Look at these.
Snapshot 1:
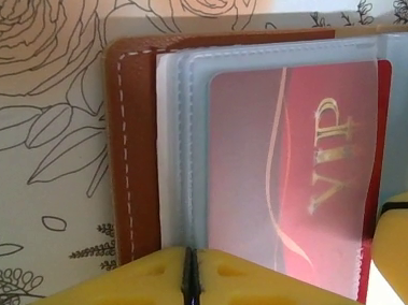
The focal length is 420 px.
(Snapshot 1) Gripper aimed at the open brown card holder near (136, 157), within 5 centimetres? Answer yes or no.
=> Yes.
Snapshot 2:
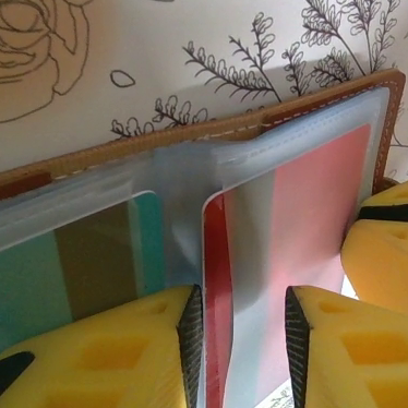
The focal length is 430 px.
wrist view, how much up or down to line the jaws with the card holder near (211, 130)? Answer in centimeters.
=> 3.7 centimetres up.
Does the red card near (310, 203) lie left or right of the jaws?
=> Right.
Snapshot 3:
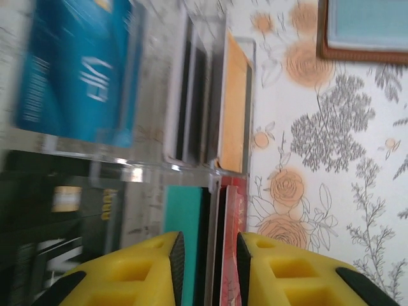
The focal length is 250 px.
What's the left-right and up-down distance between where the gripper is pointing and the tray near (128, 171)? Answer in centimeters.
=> 4.3 centimetres left, then 0.6 centimetres up.
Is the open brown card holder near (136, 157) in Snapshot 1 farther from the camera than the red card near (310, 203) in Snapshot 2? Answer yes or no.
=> No.
